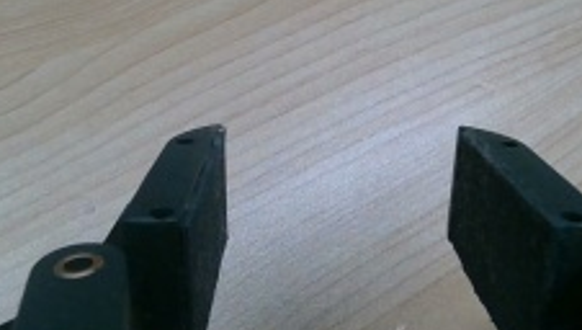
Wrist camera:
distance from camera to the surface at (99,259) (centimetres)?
Around 7.1 cm
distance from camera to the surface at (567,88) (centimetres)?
Around 18.1 cm
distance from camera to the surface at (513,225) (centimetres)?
Around 8.2 cm
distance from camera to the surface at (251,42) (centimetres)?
Around 18.5 cm
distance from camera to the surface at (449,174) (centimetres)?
Around 16.2 cm
